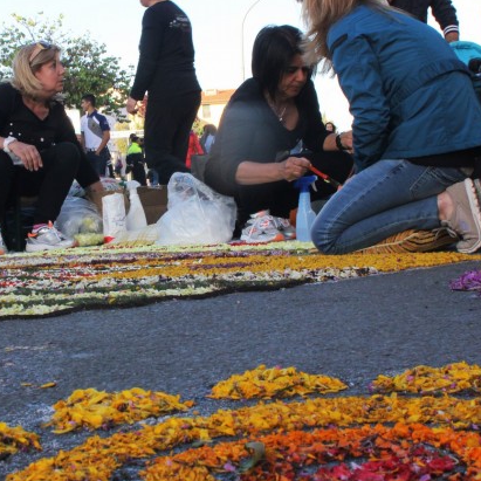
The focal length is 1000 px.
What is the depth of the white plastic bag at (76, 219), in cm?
713.3
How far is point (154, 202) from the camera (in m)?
7.299
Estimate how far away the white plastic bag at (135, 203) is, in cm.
719.9
